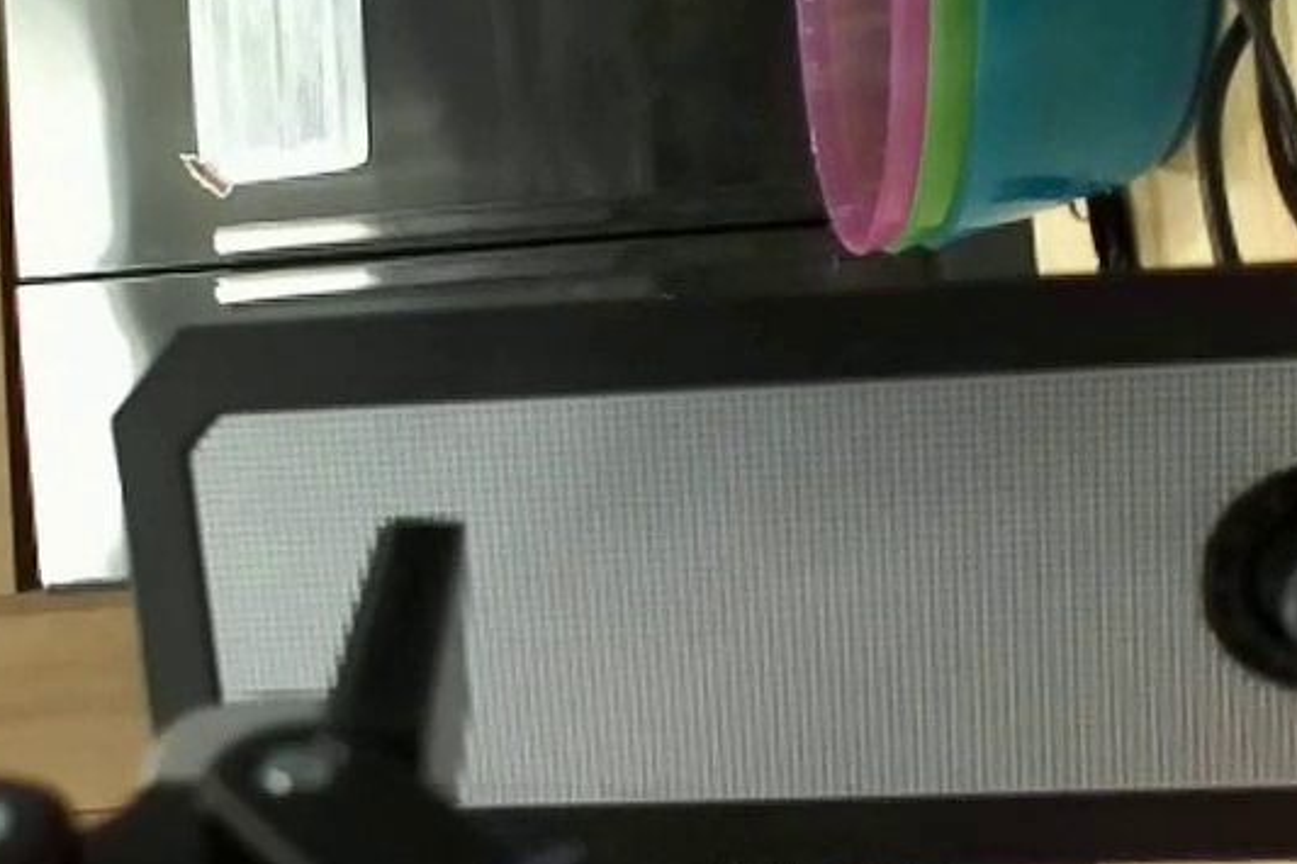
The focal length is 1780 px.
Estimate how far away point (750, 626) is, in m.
0.18
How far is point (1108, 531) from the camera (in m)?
0.18
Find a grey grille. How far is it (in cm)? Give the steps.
Pixel: (828, 585)
Endpoints: (798, 386), (809, 797)
Span in pixels = √((809 − 798)² + (797 − 386)²) = 411 px
True span ≈ 4.5 cm
Depth = focal length × true span / span in pixels = 1780 × 4.5 / 411 = 19.5 cm
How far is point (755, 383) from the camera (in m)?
0.18
